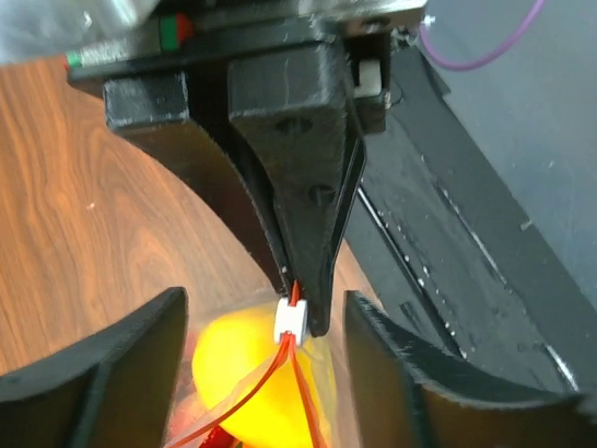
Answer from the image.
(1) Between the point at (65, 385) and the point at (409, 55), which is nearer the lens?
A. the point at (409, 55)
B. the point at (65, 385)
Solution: B
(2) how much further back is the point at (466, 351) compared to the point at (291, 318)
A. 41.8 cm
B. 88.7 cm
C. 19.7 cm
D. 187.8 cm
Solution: C
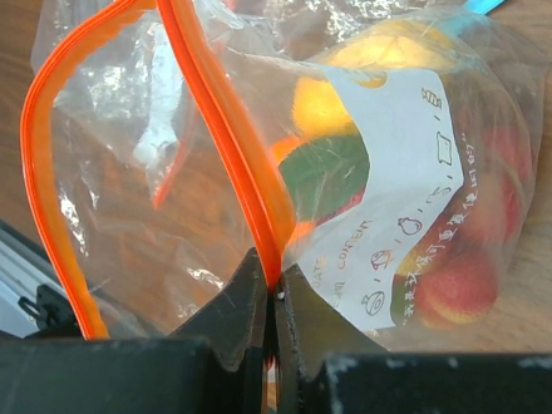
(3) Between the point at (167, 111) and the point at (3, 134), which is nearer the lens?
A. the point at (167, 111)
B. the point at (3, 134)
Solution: A
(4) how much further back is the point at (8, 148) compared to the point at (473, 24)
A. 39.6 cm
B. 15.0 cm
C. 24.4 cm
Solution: A
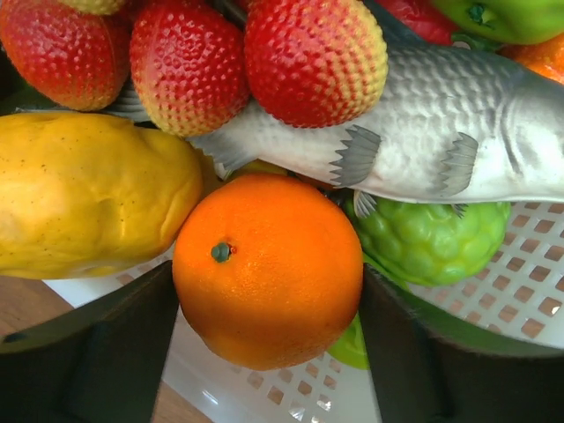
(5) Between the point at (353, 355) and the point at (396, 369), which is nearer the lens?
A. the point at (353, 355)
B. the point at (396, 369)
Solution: B
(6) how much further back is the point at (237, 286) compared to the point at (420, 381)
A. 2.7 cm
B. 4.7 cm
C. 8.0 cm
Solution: A
